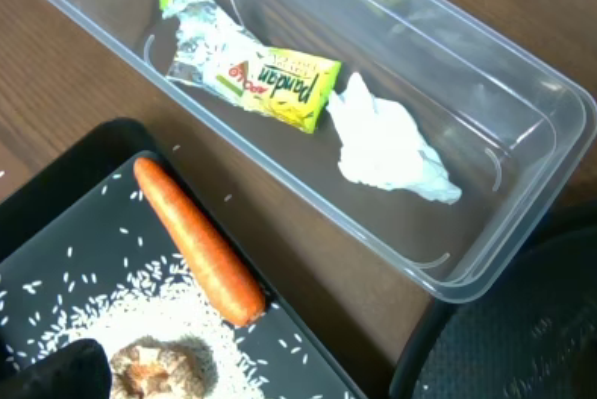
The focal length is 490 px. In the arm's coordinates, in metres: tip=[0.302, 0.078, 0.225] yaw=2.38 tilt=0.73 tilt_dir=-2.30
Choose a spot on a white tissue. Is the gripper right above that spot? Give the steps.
White tissue: pixel (390, 160)
Going straight down, the gripper lands at: (348, 336)
Offset right in the image ≈ 0.027 m
Offset up in the image ≈ 0.109 m
Image right, in the arm's axes = (cos(yaw), sin(yaw)) = (cos(2.38), sin(2.38)) = (-0.724, 0.690)
Image up, in the arm's axes = (-sin(yaw), cos(yaw)) = (-0.690, -0.724)
Move = offset right × image right + offset up × image up = 0.027 × (-0.724, 0.690) + 0.109 × (-0.690, -0.724) = (-0.095, -0.060) m
Target = tip + move = (0.302, 0.078) + (-0.095, -0.060) = (0.207, 0.018) m
Length of the move = √((-0.095)² + (-0.060)²) = 0.112 m
Lined up (within 0.02 m)? 0.112 ≥ 0.02, so no
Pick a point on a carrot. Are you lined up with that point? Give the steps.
Carrot: pixel (225, 279)
Going straight down, the gripper lands at: (348, 336)
Offset right in the image ≈ -0.077 m
Offset up in the image ≈ 0.034 m
Image right, in the arm's axes = (cos(yaw), sin(yaw)) = (cos(2.38), sin(2.38)) = (-0.724, 0.690)
Image up, in the arm's axes = (-sin(yaw), cos(yaw)) = (-0.690, -0.724)
Move = offset right × image right + offset up × image up = -0.077 × (-0.724, 0.690) + 0.034 × (-0.690, -0.724) = (0.032, -0.078) m
Target = tip + move = (0.302, 0.078) + (0.032, -0.078) = (0.334, 0.000) m
Length of the move = √(0.032² + (-0.078)²) = 0.084 m
Lined up (within 0.02 m)? 0.084 ≥ 0.02, so no
